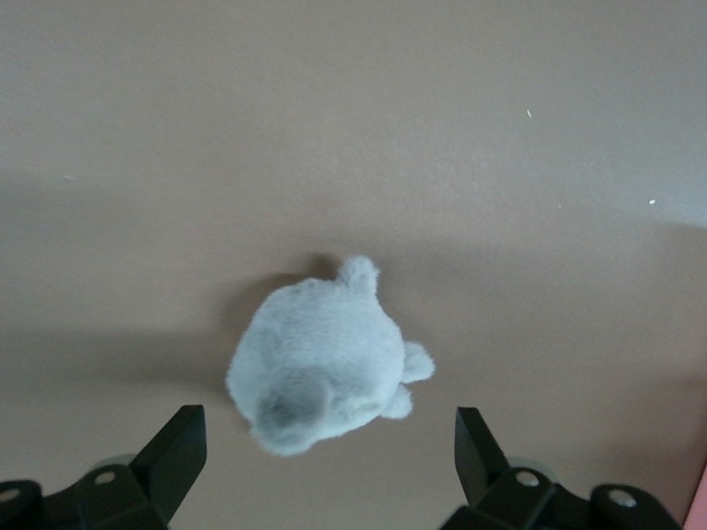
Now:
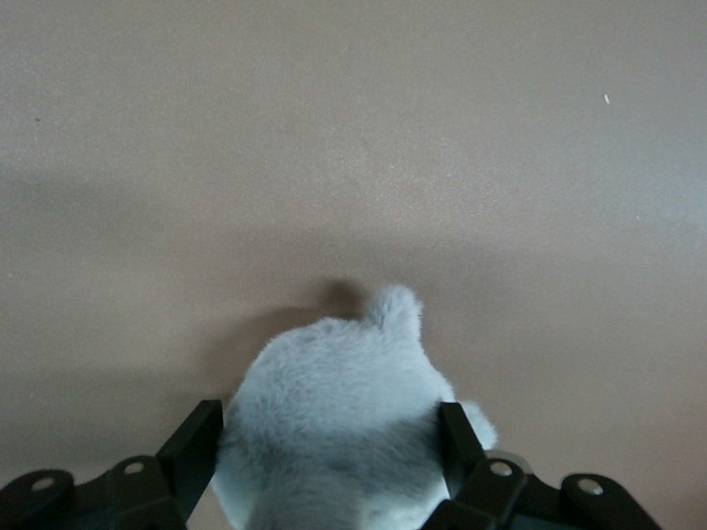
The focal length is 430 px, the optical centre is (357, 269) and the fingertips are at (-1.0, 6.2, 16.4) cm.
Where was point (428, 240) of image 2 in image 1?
[387, 224]
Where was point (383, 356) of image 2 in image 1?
[347, 302]
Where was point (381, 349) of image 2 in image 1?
[346, 297]
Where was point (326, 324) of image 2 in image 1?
[309, 282]
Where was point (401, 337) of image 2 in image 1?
[361, 291]
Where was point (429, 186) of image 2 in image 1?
[386, 183]
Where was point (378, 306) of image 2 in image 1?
[345, 270]
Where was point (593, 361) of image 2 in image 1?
[527, 320]
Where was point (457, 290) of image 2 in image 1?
[411, 262]
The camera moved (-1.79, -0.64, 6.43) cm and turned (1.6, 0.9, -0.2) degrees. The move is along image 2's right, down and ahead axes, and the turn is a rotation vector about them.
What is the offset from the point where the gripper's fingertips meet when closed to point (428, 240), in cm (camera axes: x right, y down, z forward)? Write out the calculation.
In image 1: (387, 224)
Lens distortion: small
Without the rotation = (387, 224) rotated by (-1.6, -0.9, 0.2) degrees = (380, 236)
Disparity in x = 380 − 428 = -48 px
Pixels from centre = 380 − 357 = 23 px
Depth = (focal length × move right − pixels from centre × move ahead) / disparity = (430 × (-1.79) − 23 × 6.43) / (-48) = (-769.7 − 147.89) / (-48) = -917.59 / (-48) = 19.1 cm
Right of the camera = (x − centre x) × depth / focal length = (428 − 357) × 19.1 / 430 = 3.2 cm
Down from the camera = (y − centre y) × depth / focal length = (240 − 269) × 19.1 / 430 = -1.3 cm
From the fingertips = (right, down, depth) − fingertips = (3.2, -1.3, 19.1) − (-1.0, 6.2, 16.4) = (4.2, -7.5, 2.7) cm
Is that point where the fingertips would close? no
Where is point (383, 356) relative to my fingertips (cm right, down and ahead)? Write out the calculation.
In image 1: (347, 302)
Lens distortion: small
Without the rotation = (347, 302) rotated by (-1.6, -0.9, 0.2) degrees = (340, 314)
Disparity in x = 340 − 383 = -43 px
Pixels from centre = 340 − 357 = -17 px
Depth = (focal length × move right − pixels from centre × move ahead) / disparity = (430 × (-1.79) − (-17) × 6.43) / (-43) = (-769.7 − (-109.31)) / (-43) = -660.39 / (-43) = 15.4 cm
Right of the camera = (x − centre x) × depth / focal length = (383 − 357) × 15.4 / 430 = 0.9 cm
Down from the camera = (y − centre y) × depth / focal length = (356 − 269) × 15.4 / 430 = 3.1 cm
From the fingertips = (right, down, depth) − fingertips = (0.9, 3.1, 15.4) − (-1.0, 6.2, 16.4) = (1.9, -3.1, -1.0) cm
Is that point where the fingertips would close? no
